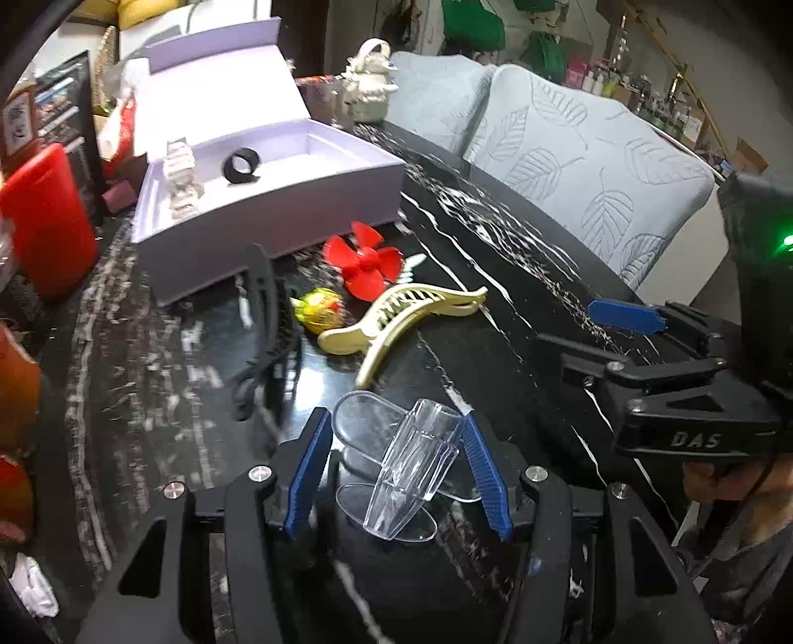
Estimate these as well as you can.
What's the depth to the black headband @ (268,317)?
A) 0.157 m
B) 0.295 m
A
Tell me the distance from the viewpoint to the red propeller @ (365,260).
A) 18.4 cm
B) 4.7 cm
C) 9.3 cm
A
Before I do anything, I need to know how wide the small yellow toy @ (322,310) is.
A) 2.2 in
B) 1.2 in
B
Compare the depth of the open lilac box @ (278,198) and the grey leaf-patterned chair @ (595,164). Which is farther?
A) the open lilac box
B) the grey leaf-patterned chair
B
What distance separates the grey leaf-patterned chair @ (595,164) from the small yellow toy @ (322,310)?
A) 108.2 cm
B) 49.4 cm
B
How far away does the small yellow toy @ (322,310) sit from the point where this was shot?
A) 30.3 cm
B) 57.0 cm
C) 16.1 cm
C
